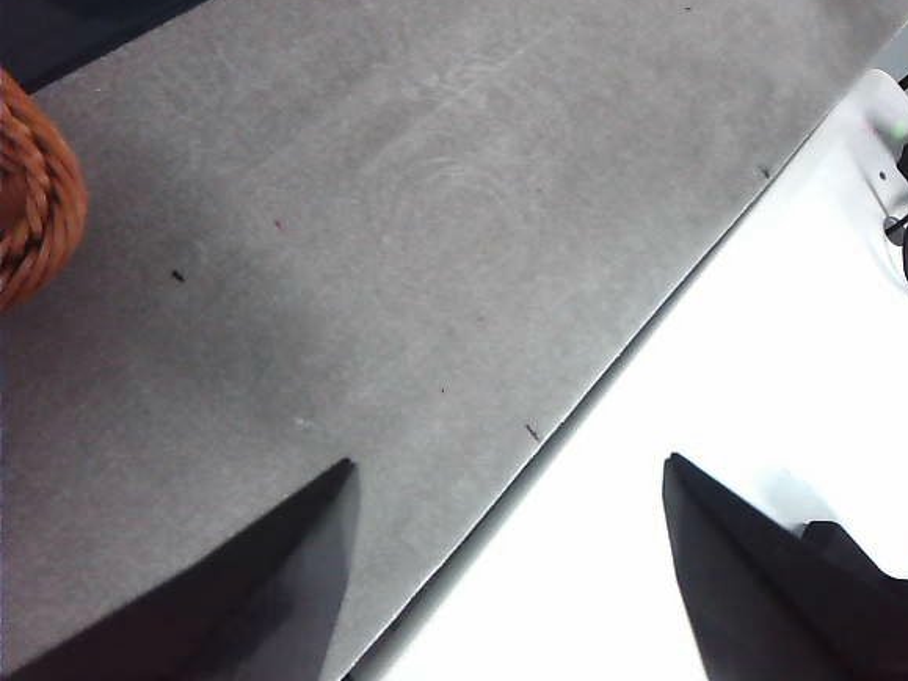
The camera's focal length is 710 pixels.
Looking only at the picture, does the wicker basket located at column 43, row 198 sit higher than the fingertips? Yes.
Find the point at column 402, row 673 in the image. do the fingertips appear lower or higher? The fingertips are higher in the image.
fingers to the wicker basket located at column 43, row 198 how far It's 6.6 in.
